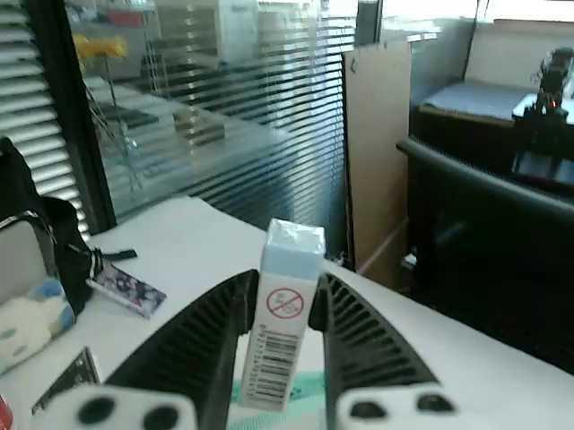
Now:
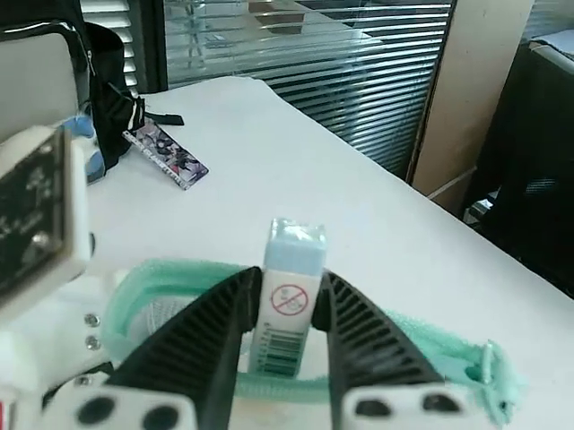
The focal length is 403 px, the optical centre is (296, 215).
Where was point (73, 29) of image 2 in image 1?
[36, 214]
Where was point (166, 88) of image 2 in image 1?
[115, 224]
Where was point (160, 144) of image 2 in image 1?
[120, 283]
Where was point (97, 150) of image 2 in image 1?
[66, 304]
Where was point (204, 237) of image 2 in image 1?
hidden
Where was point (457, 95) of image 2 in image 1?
[370, 165]
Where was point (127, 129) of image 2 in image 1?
[89, 277]
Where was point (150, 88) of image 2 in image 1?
[100, 227]
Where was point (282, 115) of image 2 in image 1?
[221, 224]
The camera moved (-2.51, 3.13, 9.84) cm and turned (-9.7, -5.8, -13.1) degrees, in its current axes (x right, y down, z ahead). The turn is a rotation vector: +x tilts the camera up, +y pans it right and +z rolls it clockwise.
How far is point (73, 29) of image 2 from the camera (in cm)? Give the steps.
Same point in image 1: (36, 214)
Lens distortion: small
With the camera's turn undone = (36, 214) rotated by (9.7, 5.8, 13.1) degrees = (99, 95)
Disparity in y = 95 - 29 = 66 px
Pixels from centre = 95 - 215 = -120 px
Depth = (focal length * move down - pixels from centre * move ahead) / disparity = (403 * 3.13 - (-120) * 9.84) / 66 = (1261.39 - (-1180.8)) / 66 = 2442.19 / 66 = 37.0 cm
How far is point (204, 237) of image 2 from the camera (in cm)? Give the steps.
Same point in image 1: hidden, so can't triangulate
Estimated depth ≈ 43.2 cm
